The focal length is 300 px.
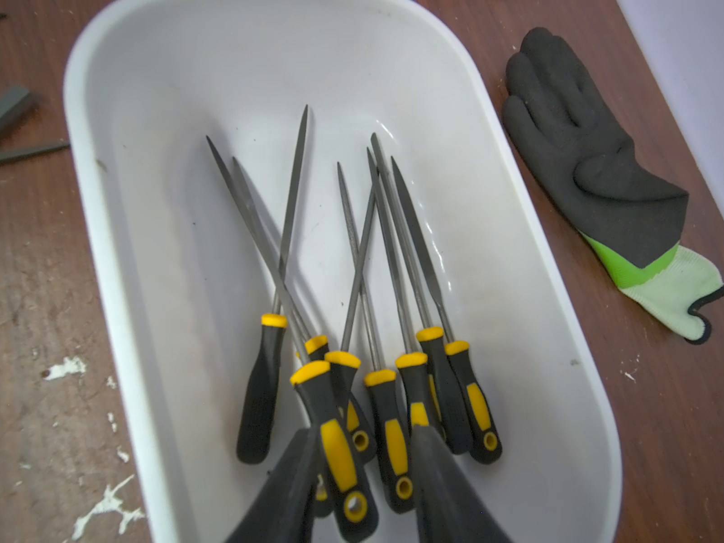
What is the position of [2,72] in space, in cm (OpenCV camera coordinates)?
(-18.9, -9.7, 15.3)

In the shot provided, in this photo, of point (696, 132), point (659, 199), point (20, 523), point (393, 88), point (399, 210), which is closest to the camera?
point (20, 523)

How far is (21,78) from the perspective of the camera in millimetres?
155

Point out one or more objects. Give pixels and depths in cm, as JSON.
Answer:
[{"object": "box", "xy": [107, 244], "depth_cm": 8.9}, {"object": "file", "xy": [335, 413], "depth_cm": 13.0}]

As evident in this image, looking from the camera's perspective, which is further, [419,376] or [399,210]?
[399,210]

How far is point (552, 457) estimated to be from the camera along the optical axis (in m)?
0.137

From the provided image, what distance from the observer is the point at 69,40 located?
0.167 metres

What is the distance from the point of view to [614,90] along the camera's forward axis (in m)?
0.323

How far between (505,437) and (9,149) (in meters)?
0.285

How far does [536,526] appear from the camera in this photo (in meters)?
0.125

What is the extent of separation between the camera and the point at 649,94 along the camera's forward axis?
13.35 inches

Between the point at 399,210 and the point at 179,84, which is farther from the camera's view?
the point at 399,210

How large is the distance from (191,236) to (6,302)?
0.081m

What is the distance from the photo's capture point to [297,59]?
157mm

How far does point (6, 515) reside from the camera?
0.377ft

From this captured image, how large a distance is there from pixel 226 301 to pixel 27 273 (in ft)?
0.289

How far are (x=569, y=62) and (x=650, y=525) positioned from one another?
12.60 inches

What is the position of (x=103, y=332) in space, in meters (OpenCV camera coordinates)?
(-0.122, 0.027, 0.138)
